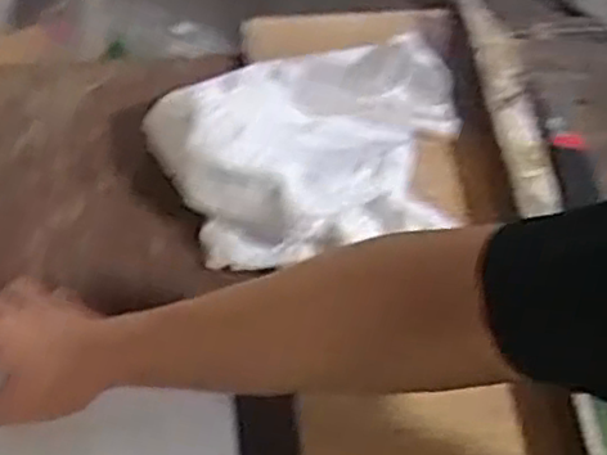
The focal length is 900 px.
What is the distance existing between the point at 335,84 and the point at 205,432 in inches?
11.30

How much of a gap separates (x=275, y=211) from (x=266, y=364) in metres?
0.196

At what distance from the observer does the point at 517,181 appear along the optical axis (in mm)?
761

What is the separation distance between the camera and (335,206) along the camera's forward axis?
2.154ft

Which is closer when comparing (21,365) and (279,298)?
(279,298)

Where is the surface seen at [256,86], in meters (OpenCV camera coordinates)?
(-0.038, -0.112, 0.715)

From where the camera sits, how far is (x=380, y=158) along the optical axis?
0.690 metres

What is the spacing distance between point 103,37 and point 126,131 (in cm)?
40.4

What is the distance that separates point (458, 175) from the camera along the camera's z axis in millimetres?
742

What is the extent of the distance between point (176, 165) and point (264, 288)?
0.725ft

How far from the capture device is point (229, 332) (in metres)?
0.490

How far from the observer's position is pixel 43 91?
0.791 metres

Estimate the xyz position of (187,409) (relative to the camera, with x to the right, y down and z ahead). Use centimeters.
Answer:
(-8.0, 12.5, 61.1)

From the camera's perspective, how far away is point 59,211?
0.724 metres

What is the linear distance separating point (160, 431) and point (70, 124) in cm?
31.4

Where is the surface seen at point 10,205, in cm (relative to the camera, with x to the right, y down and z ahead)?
(-25.9, -2.0, 77.8)

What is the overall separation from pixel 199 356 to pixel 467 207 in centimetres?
30.9

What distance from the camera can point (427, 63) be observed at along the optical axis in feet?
2.314

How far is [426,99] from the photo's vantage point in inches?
28.91
